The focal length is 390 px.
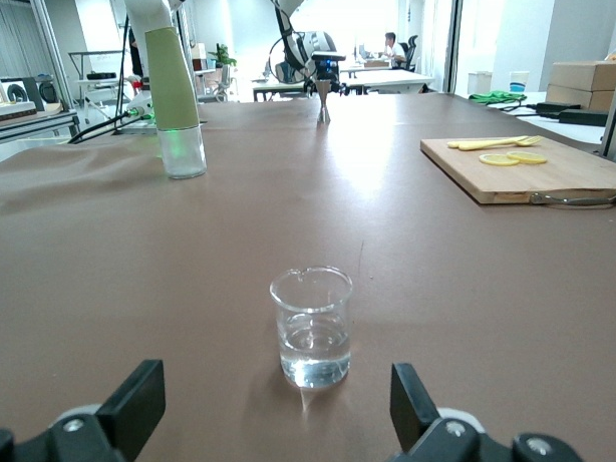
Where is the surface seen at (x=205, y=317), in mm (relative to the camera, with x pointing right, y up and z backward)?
(-81, -68, -304)

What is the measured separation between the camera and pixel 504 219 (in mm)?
445

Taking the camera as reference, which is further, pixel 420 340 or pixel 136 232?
pixel 136 232

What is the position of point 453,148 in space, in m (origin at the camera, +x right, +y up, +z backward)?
(0.262, 0.148, -0.695)

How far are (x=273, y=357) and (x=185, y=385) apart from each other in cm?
5.8

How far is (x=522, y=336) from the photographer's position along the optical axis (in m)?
0.27

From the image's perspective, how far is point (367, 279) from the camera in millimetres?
345

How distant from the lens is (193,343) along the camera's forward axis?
0.28 m

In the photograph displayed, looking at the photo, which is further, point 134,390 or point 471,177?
point 471,177

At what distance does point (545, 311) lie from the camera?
29.0cm

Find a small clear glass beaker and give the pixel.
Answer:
[313,326]

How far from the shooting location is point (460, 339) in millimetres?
268

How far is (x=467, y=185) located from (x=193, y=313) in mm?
405

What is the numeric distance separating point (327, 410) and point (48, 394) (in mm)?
173

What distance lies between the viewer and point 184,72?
0.62 meters

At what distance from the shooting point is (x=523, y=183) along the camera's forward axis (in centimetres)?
50.7

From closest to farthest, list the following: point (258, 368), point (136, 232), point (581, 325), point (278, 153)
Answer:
1. point (258, 368)
2. point (581, 325)
3. point (136, 232)
4. point (278, 153)

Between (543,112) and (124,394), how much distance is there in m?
1.33
